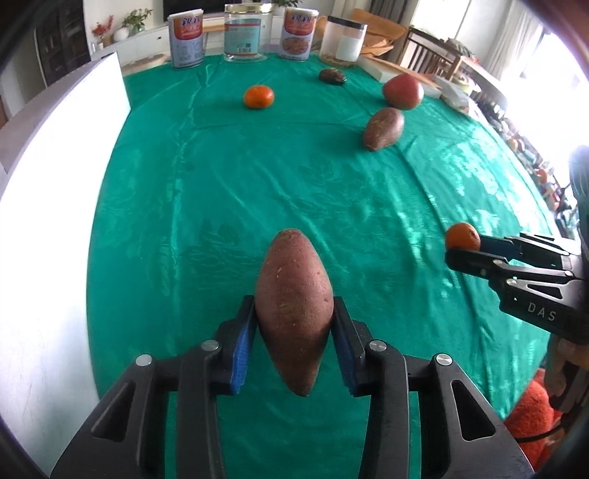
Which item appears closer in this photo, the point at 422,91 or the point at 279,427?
the point at 279,427

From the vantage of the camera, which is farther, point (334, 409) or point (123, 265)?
point (123, 265)

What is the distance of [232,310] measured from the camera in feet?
0.437

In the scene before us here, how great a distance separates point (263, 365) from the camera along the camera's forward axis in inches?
4.74

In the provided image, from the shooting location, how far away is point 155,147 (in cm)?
18.9

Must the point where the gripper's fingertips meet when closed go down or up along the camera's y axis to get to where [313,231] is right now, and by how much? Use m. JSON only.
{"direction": "up", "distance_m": 0.044}

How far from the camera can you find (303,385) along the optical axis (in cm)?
8.9

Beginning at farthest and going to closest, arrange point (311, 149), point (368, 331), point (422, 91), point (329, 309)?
point (422, 91) > point (311, 149) > point (329, 309) > point (368, 331)

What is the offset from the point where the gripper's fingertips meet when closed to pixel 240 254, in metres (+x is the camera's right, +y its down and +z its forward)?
(-0.034, -0.028, 0.020)

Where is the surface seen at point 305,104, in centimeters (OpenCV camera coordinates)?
(1.7, -18.2, 25.7)

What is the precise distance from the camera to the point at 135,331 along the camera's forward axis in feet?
0.377

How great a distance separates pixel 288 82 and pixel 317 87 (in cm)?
4.5

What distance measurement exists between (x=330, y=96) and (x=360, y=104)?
48mm

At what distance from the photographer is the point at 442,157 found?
0.259 meters

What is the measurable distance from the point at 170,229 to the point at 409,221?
0.200 meters

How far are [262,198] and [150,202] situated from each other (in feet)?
0.312

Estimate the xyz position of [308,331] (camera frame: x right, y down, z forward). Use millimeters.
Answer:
(7, 37, 93)

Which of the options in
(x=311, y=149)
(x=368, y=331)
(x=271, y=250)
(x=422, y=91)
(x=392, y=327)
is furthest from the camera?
(x=422, y=91)

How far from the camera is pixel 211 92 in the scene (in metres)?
0.251

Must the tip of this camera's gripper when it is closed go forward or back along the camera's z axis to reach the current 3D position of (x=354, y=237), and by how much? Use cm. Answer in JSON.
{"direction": "forward", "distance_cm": 4.0}

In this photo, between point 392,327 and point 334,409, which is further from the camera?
point 392,327

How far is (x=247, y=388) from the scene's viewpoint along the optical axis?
113mm

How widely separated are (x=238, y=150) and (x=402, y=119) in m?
0.192

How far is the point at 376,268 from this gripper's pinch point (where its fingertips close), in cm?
7.2

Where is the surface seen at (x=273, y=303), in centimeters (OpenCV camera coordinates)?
(-0.8, 2.7, 10.0)

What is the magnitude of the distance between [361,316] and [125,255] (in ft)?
0.576

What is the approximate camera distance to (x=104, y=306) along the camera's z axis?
0.117 metres
